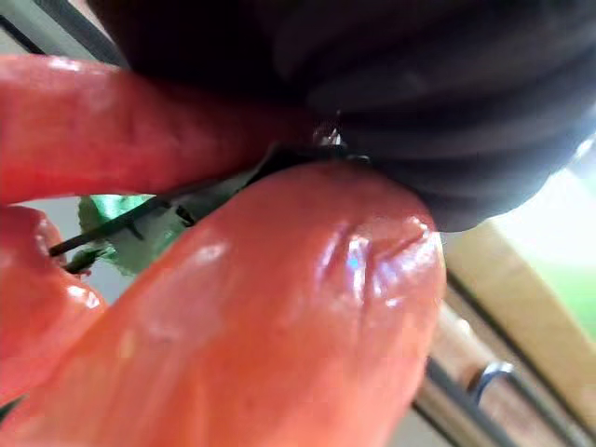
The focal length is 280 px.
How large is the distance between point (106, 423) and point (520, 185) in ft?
0.36

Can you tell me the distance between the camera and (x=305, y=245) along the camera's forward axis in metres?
0.08

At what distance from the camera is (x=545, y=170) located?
64mm

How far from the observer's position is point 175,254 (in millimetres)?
78

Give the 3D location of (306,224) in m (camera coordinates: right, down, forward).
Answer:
(0.000, -0.002, 0.079)

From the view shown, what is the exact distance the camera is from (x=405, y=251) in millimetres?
81

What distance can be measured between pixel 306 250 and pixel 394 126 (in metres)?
0.04

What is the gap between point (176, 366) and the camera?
6.7 cm

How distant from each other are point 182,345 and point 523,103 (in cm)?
9.4

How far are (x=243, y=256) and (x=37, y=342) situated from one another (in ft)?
0.21

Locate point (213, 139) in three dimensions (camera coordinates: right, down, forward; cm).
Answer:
(-2.6, -2.6, 7.8)

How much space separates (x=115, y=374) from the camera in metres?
0.07

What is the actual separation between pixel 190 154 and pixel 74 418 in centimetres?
6.8

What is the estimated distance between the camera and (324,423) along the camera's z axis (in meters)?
0.07

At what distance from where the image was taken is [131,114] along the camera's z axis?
0.234ft

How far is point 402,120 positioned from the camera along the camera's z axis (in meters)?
0.07

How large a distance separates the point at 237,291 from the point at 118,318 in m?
0.03

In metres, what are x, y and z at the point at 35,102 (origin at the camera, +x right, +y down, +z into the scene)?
(-0.061, -0.029, 0.063)
